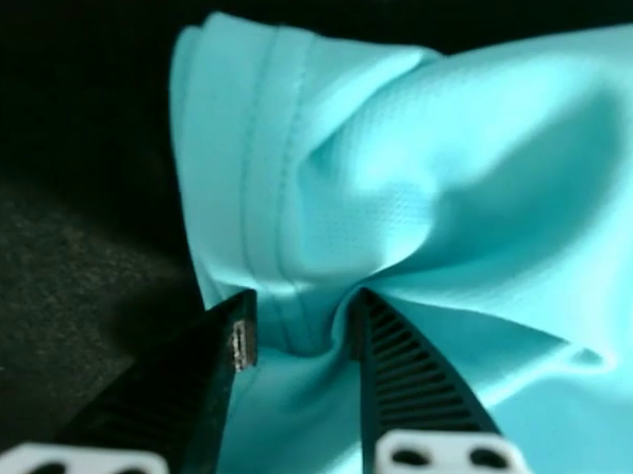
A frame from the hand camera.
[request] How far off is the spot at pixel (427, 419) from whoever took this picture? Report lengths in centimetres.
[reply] 8.7 cm
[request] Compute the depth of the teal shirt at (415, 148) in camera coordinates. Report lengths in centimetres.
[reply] 12.0 cm
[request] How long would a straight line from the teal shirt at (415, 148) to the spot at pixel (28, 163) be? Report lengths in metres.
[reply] 0.098 m
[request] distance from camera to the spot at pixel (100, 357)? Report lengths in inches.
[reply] 5.9 in
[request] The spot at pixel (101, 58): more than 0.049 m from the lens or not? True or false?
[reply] true
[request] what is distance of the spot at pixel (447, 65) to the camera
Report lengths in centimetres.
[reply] 11.5 cm
